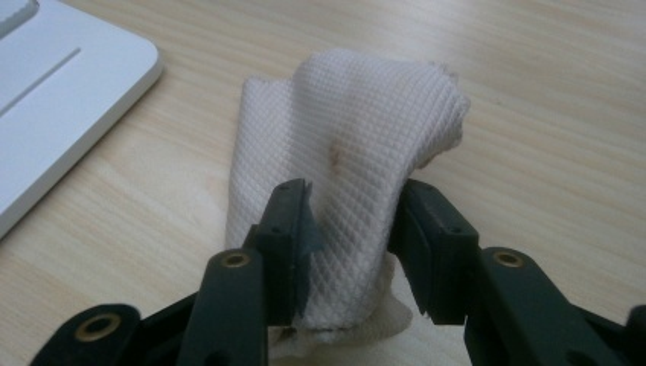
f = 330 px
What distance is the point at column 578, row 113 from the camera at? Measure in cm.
18.4
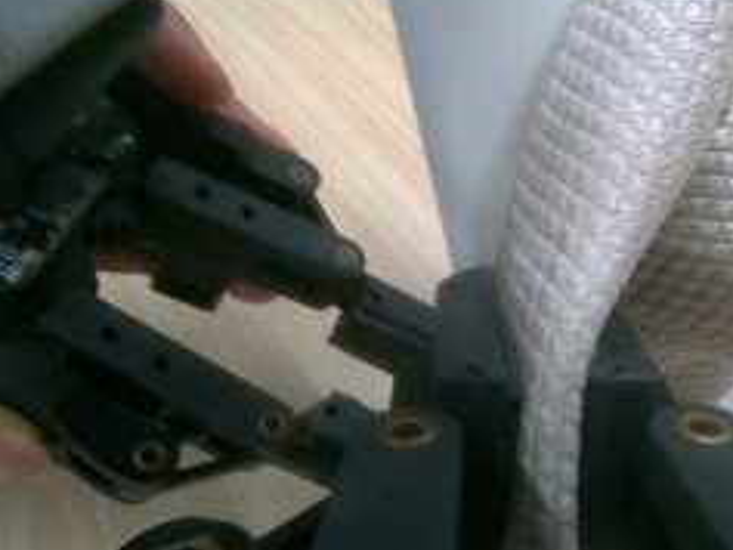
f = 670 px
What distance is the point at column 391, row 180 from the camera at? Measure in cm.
25.5
